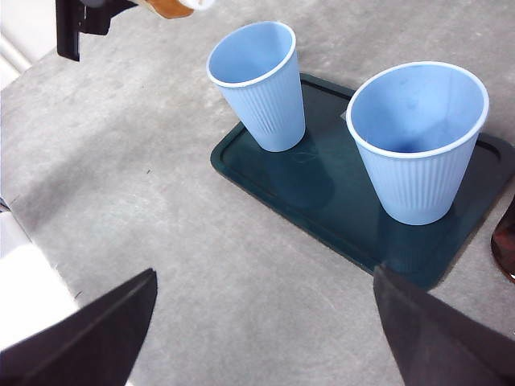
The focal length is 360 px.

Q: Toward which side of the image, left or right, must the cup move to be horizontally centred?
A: left
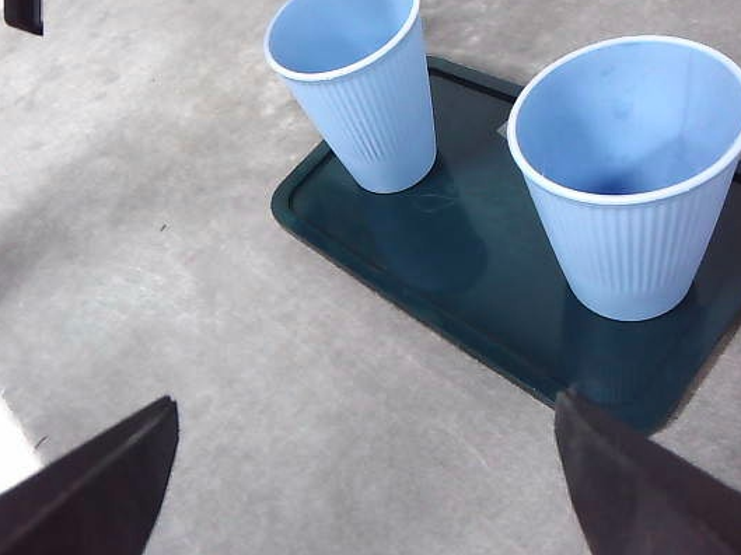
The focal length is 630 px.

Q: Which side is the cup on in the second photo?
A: right
